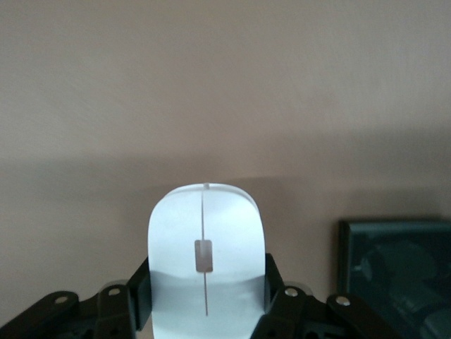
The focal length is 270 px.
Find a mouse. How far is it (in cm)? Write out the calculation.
Location: (207, 236)
Endpoints: (149, 260), (264, 260)
Size in the image = 264 - 149 = 115 px
Actual size ≈ 5.3 cm
Distance = focal length × actual size / size in the image = 270 × 5.3 / 115 = 12.4 cm
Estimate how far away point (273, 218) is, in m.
0.186
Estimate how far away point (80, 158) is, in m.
0.182
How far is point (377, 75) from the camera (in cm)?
17.3
